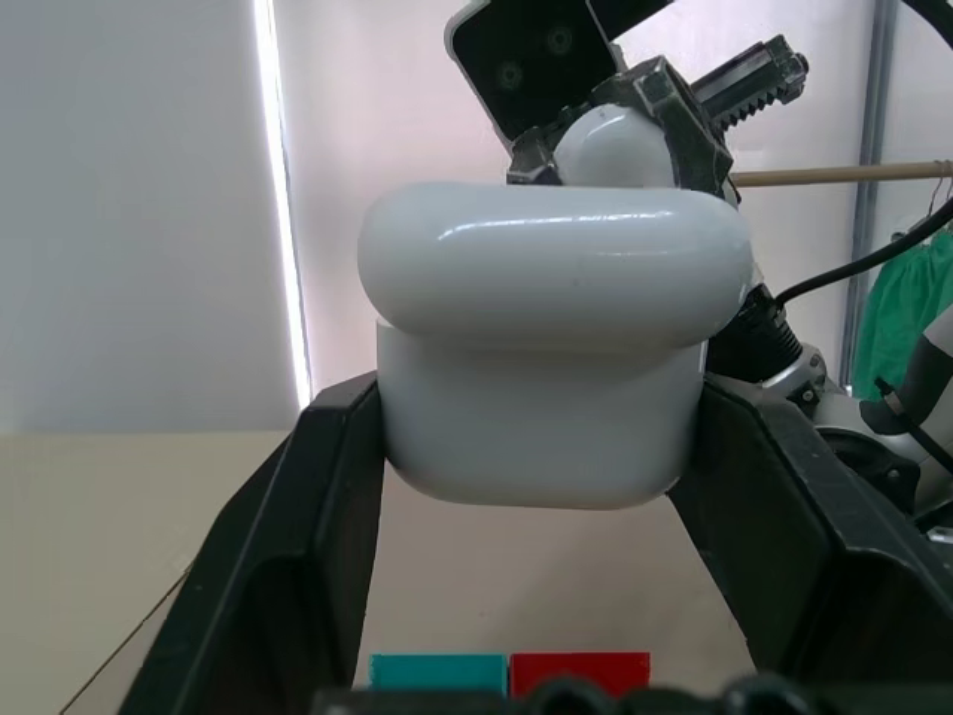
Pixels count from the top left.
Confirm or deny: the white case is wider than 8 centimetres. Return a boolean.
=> false
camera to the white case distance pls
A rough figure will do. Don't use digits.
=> eight centimetres
